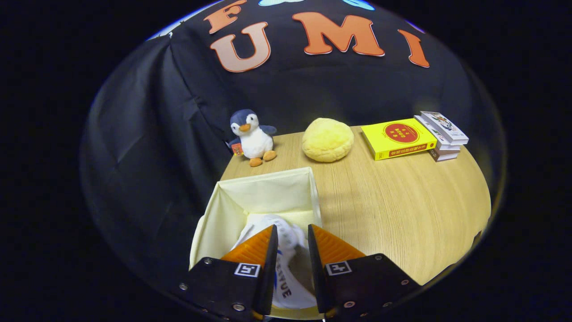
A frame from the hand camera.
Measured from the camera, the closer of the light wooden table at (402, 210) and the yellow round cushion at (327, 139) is the light wooden table.
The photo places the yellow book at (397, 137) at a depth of 0.387 meters.
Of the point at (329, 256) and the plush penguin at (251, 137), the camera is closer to the point at (329, 256).
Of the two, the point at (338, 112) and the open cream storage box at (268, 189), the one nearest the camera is the open cream storage box at (268, 189).
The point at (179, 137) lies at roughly 0.630 meters from the camera.
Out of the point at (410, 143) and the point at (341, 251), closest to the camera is the point at (341, 251).
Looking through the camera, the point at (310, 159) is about 0.479 meters away.
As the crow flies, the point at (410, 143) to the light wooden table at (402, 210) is 0.248 meters.
